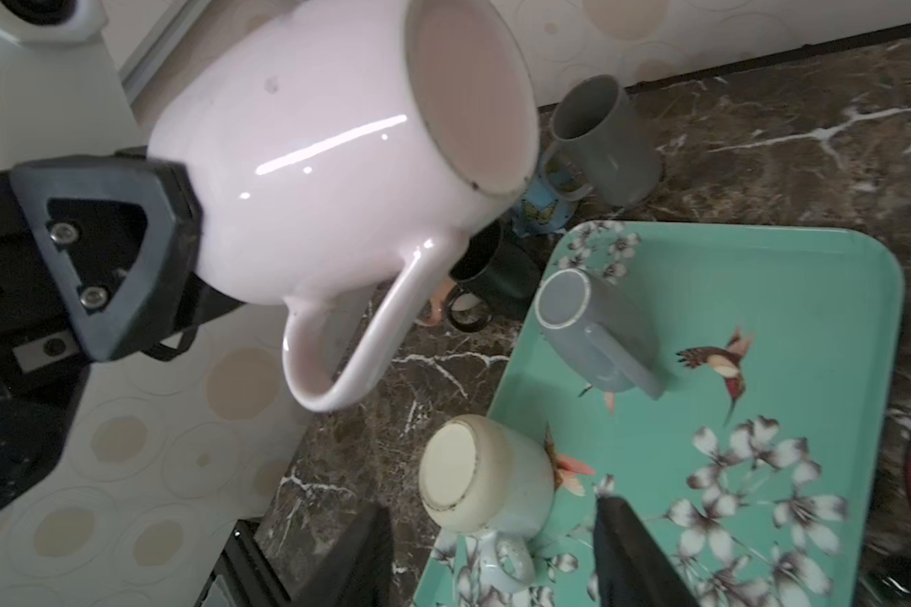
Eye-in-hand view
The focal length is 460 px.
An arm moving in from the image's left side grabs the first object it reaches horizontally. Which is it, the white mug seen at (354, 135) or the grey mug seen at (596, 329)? the white mug
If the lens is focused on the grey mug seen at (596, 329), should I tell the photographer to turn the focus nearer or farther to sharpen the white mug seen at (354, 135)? nearer
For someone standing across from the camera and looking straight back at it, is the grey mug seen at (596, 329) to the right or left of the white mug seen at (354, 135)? left
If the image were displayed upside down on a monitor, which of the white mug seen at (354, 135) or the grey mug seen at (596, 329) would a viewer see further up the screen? the grey mug
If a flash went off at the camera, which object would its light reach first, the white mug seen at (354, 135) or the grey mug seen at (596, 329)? the white mug
